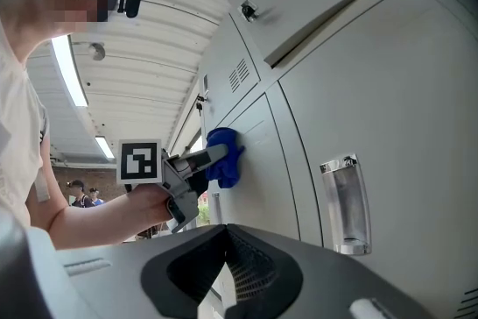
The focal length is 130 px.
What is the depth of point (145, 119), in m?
2.393
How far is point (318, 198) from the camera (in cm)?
13.6
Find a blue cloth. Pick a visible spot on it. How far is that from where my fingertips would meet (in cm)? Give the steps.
Where the fingertips would meet: pixel (218, 222), depth ~ 10.7 cm
Blue cloth: pixel (223, 170), depth ~ 25.0 cm
Forward = object depth - fingertip depth = 25.0 - 10.7 = 14.3 cm
Right of the fingertips ~ 0.1 cm
Down from the fingertips ~ -3.4 cm
Distance = sqrt(forward**2 + right**2 + down**2) = sqrt(14.3**2 + 0.1**2 + (-3.4)**2) = 14.7 cm
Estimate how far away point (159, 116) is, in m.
2.426
